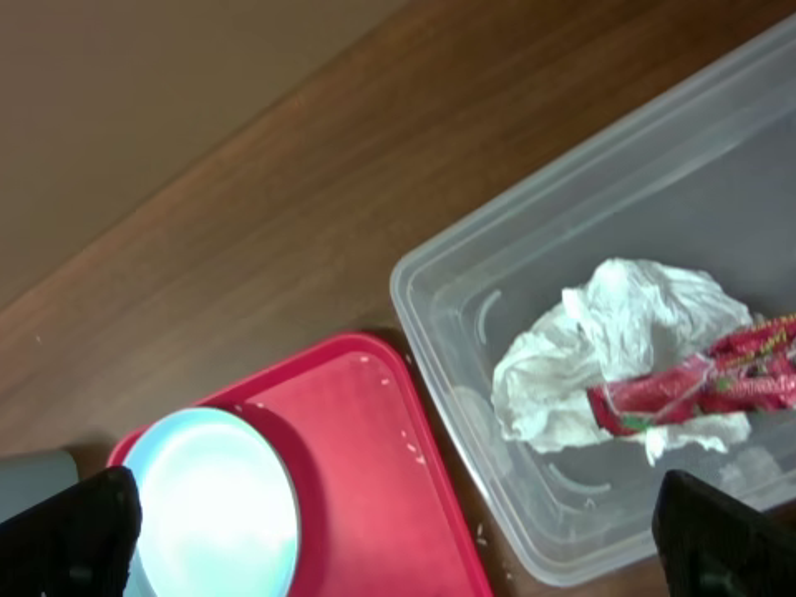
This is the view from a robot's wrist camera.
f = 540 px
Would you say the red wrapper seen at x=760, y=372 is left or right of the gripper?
Should be right.
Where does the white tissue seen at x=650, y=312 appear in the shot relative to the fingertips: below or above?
In the shot, the white tissue seen at x=650, y=312 is above the fingertips.
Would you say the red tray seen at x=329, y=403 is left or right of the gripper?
Should be left.
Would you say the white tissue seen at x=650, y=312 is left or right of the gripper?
Should be right.
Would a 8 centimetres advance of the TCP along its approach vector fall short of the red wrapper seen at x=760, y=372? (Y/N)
Y
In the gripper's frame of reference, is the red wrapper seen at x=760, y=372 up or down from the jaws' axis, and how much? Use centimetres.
It's 8.8 centimetres down.
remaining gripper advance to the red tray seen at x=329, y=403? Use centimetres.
Approx. 27.2 centimetres.
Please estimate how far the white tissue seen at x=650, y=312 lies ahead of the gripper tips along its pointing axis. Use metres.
0.214 metres ahead.
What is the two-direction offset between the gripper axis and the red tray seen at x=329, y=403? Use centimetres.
Shift 5.4 centimetres left and 17.7 centimetres down.
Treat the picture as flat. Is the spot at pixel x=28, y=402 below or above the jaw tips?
In the picture, the spot at pixel x=28, y=402 is above the jaw tips.
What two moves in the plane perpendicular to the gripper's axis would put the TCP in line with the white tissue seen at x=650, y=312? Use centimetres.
Go 14.9 centimetres right and 6.9 centimetres down.
